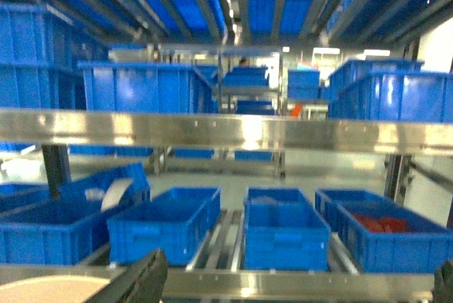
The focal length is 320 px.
**Estimate the left/right move needed to align the gripper with the tray at (48,302). Report lengths in mm.**
233 mm left.

**For the gripper to line up with the tray at (48,302), what vertical move in the end effector's frame is needed in mm?**
202 mm down.

**What distance is the tray at (48,302) from the camera at in mm?**
332 mm.

